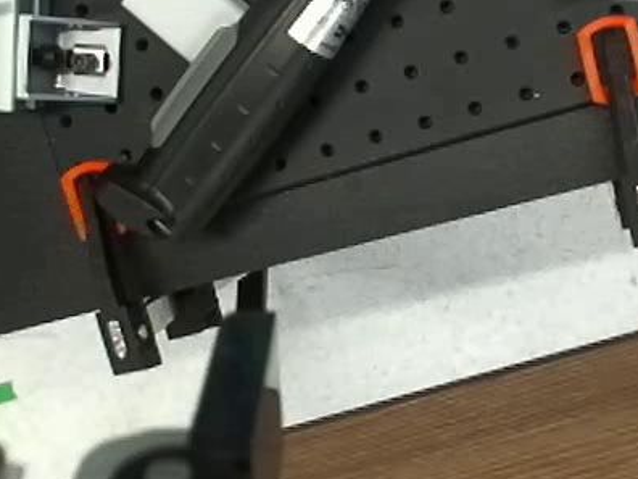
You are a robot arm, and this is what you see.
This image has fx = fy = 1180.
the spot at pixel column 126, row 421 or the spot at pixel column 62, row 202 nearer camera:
The spot at pixel column 62, row 202
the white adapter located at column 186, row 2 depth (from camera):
573 mm
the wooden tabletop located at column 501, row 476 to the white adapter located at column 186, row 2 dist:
292 mm
